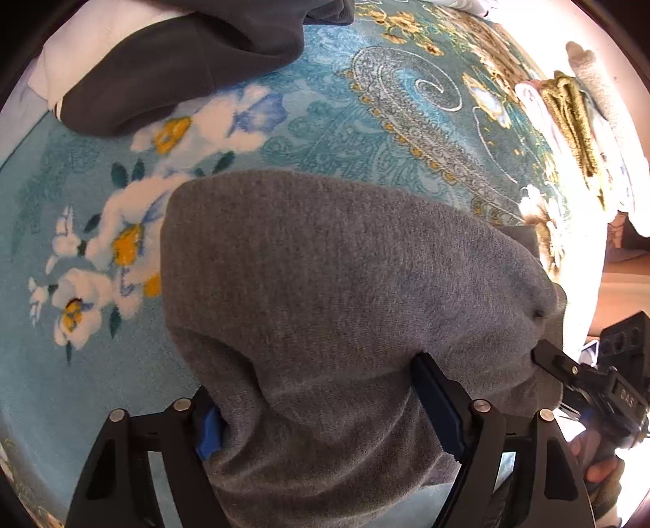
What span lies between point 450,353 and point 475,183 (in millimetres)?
137

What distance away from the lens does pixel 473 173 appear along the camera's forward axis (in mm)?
165

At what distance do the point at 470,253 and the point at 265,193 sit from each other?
95mm

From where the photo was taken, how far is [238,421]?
0.081 metres

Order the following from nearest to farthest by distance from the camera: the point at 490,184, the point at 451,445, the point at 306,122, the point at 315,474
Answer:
the point at 451,445 < the point at 315,474 < the point at 306,122 < the point at 490,184

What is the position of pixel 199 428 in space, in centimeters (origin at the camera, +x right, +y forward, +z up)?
(-4.2, 6.4, -4.8)

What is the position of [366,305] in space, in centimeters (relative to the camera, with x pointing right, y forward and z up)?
(1.5, 9.0, -0.9)

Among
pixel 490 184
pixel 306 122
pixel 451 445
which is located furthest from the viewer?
pixel 490 184

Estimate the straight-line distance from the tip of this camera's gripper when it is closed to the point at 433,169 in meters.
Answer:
0.138

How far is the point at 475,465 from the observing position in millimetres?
44

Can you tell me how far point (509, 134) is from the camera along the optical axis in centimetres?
19.1

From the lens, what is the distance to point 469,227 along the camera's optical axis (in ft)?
0.341

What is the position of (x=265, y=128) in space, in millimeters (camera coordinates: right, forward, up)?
(-34, 119, 86)

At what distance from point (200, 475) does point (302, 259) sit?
0.239 ft

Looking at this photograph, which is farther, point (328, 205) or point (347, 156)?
point (347, 156)

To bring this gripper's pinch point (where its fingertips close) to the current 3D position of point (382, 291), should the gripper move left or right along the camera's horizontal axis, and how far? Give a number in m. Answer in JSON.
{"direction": "right", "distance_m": 0.021}

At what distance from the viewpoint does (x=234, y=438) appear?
8.1 centimetres

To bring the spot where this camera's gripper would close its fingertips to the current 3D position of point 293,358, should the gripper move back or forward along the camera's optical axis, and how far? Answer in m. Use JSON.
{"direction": "back", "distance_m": 0.044}

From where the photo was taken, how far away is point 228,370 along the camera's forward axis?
0.083m

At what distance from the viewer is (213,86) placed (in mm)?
99

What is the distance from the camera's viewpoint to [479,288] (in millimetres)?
111

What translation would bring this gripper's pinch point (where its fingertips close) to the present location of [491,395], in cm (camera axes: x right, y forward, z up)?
(12.2, 1.0, -4.9)

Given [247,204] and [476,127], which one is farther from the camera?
[476,127]

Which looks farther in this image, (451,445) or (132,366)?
(132,366)

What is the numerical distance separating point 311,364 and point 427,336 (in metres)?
0.057

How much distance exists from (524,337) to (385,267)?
0.136m

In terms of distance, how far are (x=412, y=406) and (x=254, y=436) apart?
8.0cm
